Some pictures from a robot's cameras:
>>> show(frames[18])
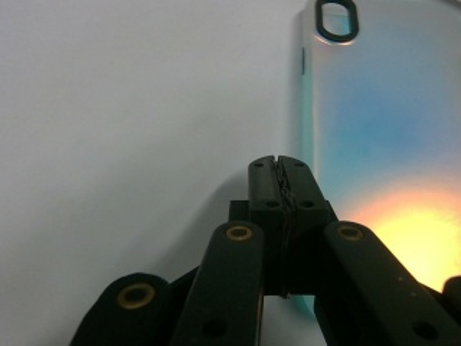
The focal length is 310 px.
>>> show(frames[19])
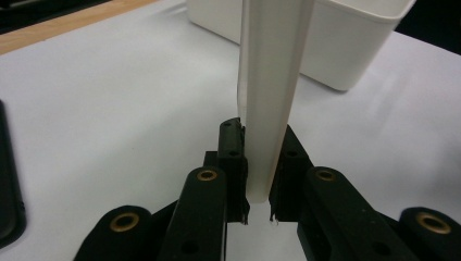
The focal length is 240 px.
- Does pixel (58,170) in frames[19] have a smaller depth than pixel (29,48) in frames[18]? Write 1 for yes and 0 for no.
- 0
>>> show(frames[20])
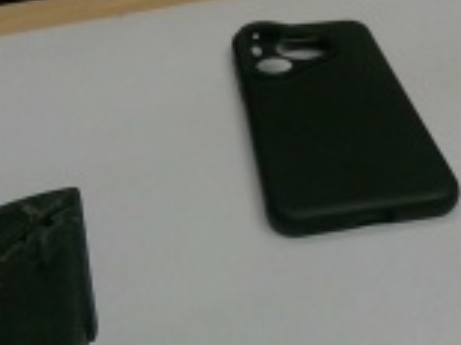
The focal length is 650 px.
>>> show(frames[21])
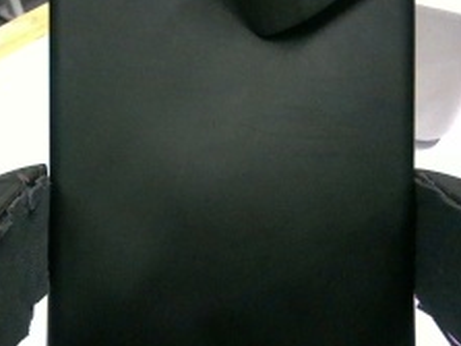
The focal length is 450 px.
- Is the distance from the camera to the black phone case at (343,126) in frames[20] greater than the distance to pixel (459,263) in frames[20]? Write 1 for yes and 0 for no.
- 1
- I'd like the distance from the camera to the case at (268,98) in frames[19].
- 62 millimetres
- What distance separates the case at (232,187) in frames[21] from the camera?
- 84 millimetres
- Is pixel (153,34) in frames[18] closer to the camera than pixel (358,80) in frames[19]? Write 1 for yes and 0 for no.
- 1
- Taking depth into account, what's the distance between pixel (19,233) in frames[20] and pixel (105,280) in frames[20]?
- 163 millimetres
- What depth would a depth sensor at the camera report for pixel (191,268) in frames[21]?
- 83 millimetres
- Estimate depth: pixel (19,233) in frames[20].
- 80 millimetres
